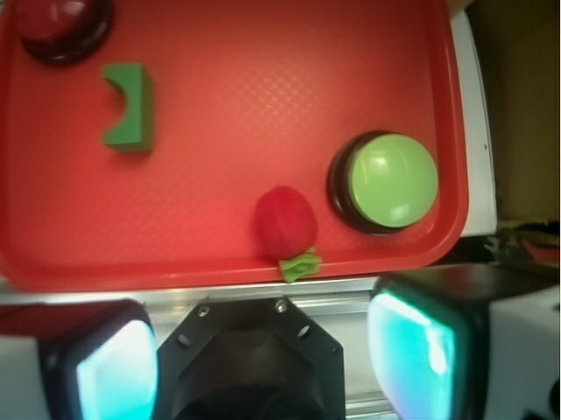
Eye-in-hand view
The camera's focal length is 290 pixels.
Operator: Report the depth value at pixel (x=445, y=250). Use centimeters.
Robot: 23.9 cm
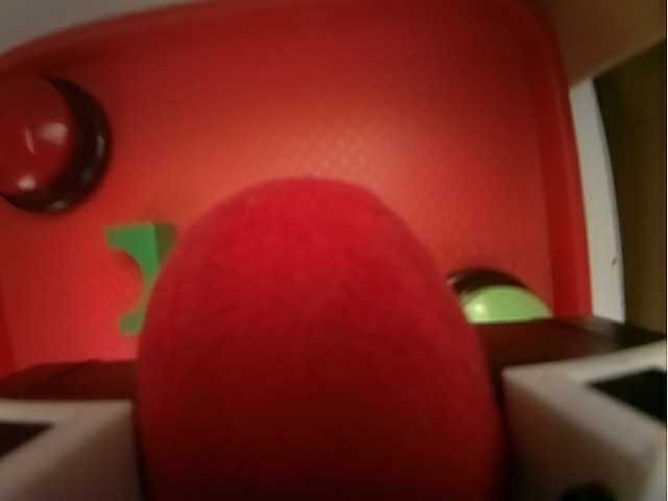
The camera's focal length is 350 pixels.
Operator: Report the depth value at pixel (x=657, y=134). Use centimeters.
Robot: 19.3 cm
